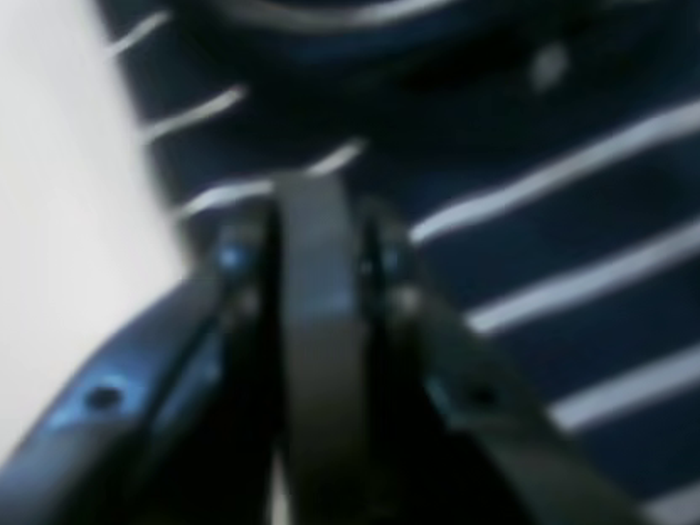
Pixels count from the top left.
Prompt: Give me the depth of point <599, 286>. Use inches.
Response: about 9.0 in

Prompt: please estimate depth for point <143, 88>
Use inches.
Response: about 9.0 in

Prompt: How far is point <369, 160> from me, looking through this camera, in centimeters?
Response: about 23.5 cm

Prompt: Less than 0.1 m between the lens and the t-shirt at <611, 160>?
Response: no

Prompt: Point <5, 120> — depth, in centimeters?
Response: about 22.3 cm

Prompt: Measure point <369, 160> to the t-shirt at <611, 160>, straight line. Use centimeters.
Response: about 6.3 cm

